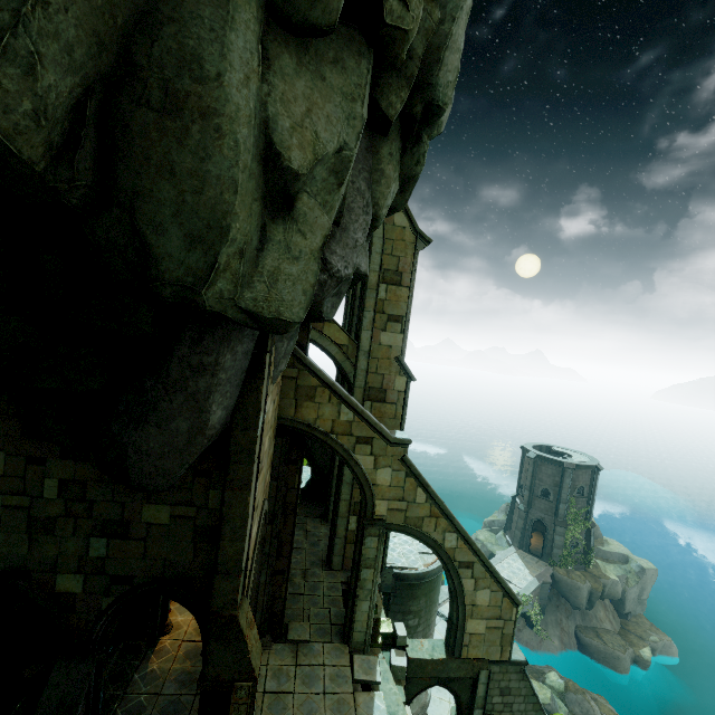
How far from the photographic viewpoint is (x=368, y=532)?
12203mm

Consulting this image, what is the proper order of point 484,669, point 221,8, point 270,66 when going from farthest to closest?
point 484,669 > point 270,66 > point 221,8

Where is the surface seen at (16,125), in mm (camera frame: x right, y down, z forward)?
(-3496, -2375, 3662)

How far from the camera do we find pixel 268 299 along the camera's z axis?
20.3 feet

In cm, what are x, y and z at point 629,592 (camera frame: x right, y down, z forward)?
(2580, 2230, 3391)

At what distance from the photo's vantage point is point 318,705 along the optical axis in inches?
408

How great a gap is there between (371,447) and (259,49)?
1040 cm

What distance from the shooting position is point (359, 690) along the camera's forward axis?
11078 millimetres

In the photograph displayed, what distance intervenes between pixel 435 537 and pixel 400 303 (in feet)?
31.4

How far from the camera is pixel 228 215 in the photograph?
5.25 m

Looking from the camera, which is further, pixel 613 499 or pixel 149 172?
pixel 613 499

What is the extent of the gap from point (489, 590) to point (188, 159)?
51.0ft

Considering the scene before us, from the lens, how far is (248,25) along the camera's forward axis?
491 cm

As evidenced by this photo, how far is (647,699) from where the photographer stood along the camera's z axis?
29.4m

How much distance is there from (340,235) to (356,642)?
13.4 metres

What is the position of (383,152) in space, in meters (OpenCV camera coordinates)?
(0.65, -5.06, 8.82)

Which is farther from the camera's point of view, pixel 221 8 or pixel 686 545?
pixel 686 545

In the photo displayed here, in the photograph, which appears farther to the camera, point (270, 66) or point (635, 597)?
point (635, 597)

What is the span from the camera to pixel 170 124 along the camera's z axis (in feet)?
15.5

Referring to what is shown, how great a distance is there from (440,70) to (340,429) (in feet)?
33.3

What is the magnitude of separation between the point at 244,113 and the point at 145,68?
3.93 feet

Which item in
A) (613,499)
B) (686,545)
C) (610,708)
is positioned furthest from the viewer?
(613,499)

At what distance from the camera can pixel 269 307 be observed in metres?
6.22
